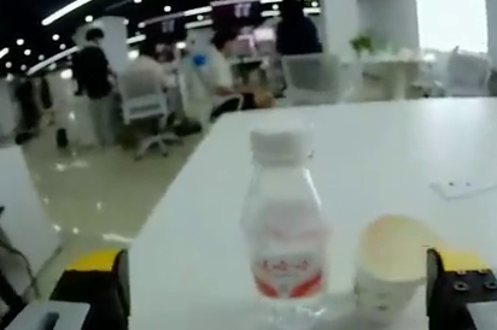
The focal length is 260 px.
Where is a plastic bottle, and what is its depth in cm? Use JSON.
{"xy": [282, 222], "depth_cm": 12.8}
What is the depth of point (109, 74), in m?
2.478
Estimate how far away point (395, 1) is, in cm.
415.6
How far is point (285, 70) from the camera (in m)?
1.901
